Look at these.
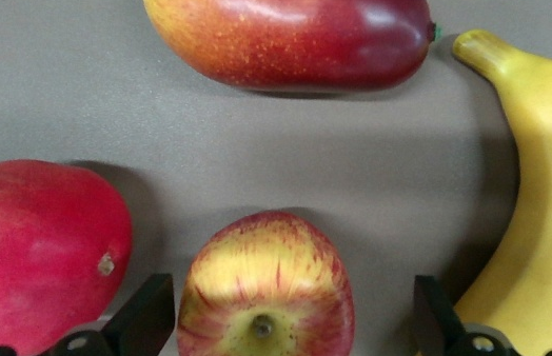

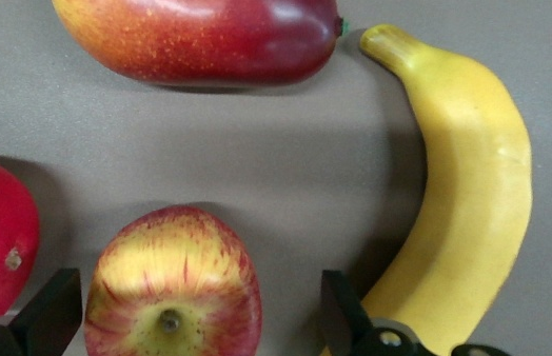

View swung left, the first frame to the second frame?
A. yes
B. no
B.
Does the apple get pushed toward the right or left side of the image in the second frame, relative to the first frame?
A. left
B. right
A.
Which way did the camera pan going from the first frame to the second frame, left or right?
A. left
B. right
B.
